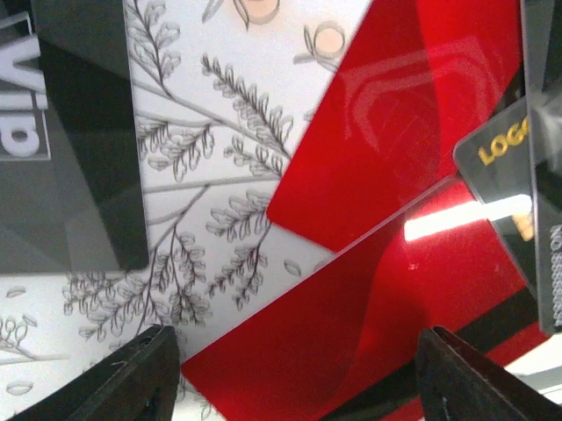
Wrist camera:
Query: In the camera's view, shifting the gripper which way, right or left, would narrow the sideways gap to the black card seen at (31, 174)?
(a) right (b) left
Result: b
Query: Suppose a toss meant for the black card seen at (31, 174) hit the red card seen at (428, 67) instead. Did it go wide to the right or left of the target, as seen by the camera?
(a) left (b) right
Result: b
